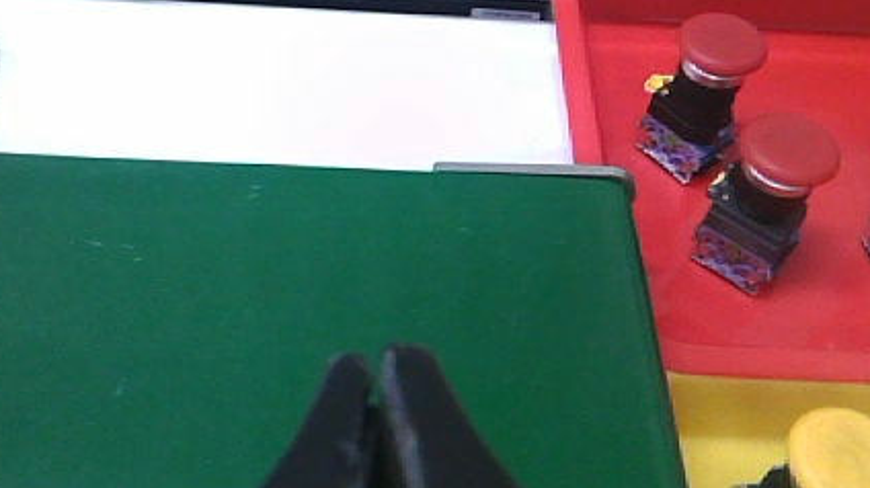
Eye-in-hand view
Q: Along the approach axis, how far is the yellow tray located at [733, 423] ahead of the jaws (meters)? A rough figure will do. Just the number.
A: 0.23
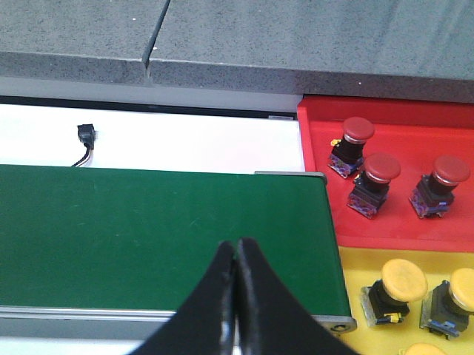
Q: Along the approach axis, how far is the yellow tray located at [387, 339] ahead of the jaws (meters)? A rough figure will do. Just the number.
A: 0.17
